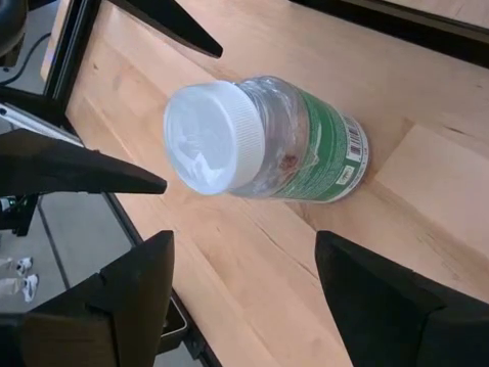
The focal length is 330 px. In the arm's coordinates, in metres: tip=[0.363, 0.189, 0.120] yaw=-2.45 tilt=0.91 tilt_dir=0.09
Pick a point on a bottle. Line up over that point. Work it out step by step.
Bottle: pixel (267, 138)
Where the gripper would land: (392, 233)
Offset right in the image ≈ -0.011 m
Offset up in the image ≈ 0.042 m
Image right, in the arm's axes = (cos(yaw), sin(yaw)) = (cos(-2.45), sin(-2.45)) = (-0.770, -0.638)
Image up, in the arm's axes = (-sin(yaw), cos(yaw)) = (0.638, -0.770)
Move = offset right × image right + offset up × image up = -0.011 × (-0.770, -0.638) + 0.042 × (0.638, -0.770) = (0.035, -0.025) m
Goal = tip + move = (0.363, 0.189) + (0.035, -0.025) = (0.398, 0.164) m
Distance to move = √(0.035² + (-0.025)²) = 0.043 m
Lined up before the move (within 0.02 m)? 0.043 ≥ 0.02, so no
